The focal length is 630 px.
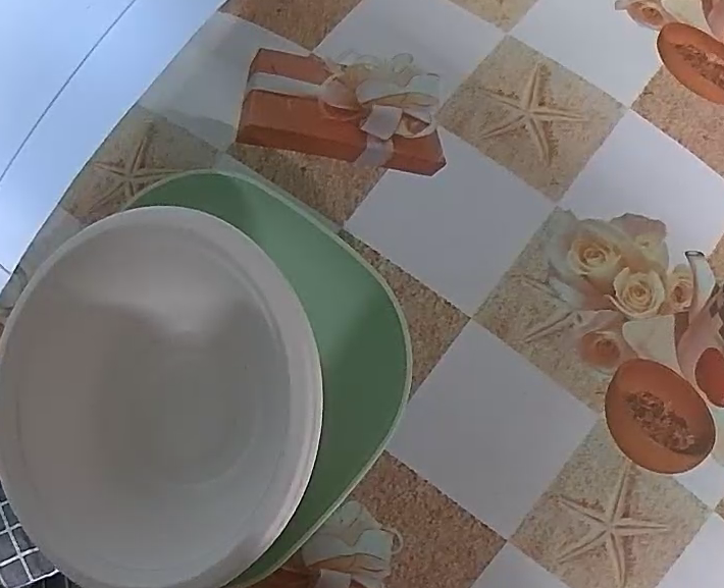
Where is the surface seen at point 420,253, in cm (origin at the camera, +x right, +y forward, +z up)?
(2.1, 22.3, 1.5)

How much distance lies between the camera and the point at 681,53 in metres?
0.238

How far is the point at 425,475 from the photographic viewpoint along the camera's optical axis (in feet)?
0.679

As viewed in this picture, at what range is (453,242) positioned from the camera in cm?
22.3

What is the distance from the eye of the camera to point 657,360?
0.692ft

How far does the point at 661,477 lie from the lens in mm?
202

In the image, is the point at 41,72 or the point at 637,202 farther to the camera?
the point at 41,72

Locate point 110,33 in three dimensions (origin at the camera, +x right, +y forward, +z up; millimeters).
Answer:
(-409, 925, 455)

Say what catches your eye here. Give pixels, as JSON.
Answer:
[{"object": "green plate", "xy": [338, 319]}]

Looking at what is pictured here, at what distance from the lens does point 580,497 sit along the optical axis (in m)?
0.202

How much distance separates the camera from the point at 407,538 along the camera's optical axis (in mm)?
204

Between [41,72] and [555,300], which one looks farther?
[41,72]

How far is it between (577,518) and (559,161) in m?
0.132

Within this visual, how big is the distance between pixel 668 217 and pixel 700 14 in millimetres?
113

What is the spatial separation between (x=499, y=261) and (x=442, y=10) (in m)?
0.113

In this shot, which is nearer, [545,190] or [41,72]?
[545,190]

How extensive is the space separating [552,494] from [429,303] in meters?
0.080

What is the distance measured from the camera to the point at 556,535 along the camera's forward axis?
0.200 m
